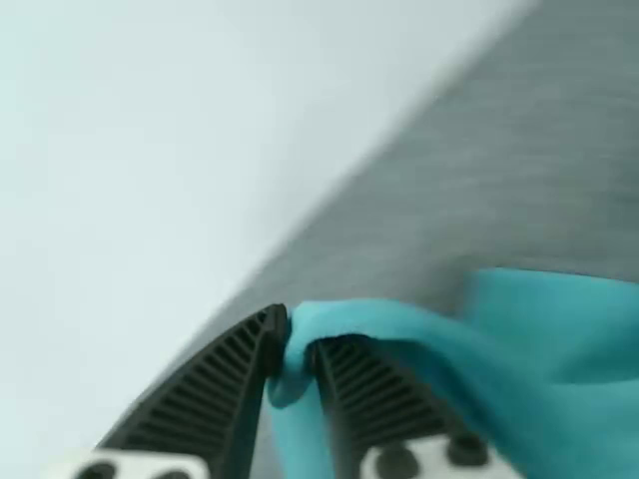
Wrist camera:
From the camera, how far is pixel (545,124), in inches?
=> About 16.4 in
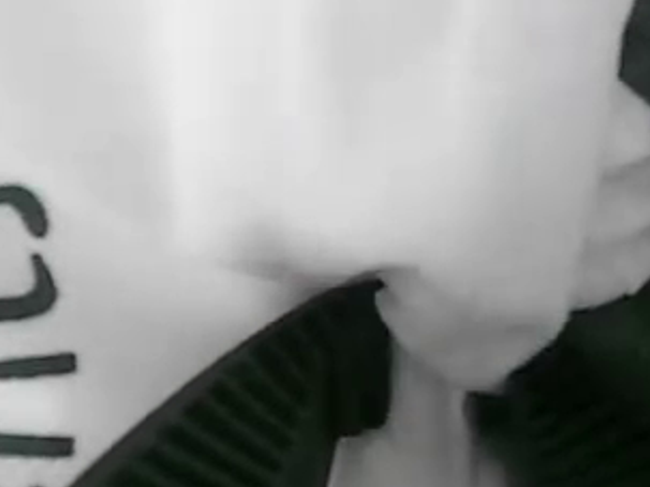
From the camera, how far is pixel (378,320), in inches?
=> About 4.8 in
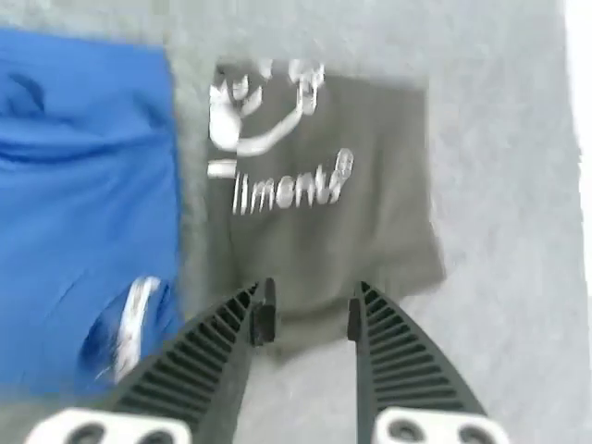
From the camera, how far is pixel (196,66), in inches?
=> About 10.3 in
